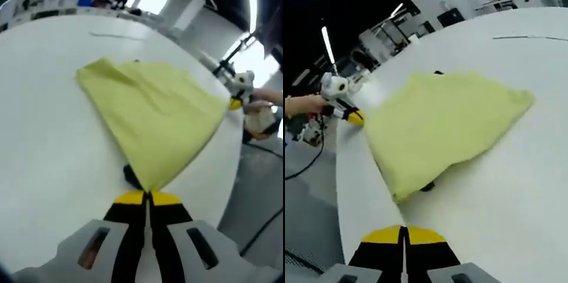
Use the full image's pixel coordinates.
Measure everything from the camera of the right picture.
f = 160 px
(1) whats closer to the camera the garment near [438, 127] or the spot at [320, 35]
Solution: the garment near [438, 127]
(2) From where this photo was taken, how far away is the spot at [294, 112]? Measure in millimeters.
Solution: 390 mm
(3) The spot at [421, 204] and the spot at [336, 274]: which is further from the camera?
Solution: the spot at [421, 204]
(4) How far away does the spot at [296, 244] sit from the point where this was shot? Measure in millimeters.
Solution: 146 mm
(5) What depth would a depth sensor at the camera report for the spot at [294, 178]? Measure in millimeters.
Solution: 278 mm
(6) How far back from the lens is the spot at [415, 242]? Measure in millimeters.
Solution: 82 mm
